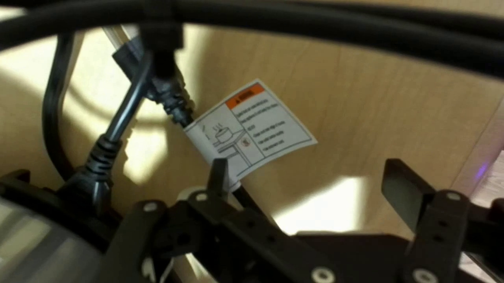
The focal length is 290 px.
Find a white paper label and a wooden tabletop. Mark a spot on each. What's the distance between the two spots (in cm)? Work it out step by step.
White paper label: at (252, 129), depth: about 15.8 cm
Wooden tabletop: at (346, 109), depth: about 16.8 cm
Gap in the image plane: about 5.6 cm
Depth gap = 16.8 - 15.8 = 1.0 cm
Total distance = sqrt(gap in the image plane^2 + depth gap^2) = sqrt(5.6^2 + 1.0^2) = 5.7 cm
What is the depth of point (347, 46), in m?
0.160
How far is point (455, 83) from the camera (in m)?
0.163
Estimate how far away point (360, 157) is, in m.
0.174
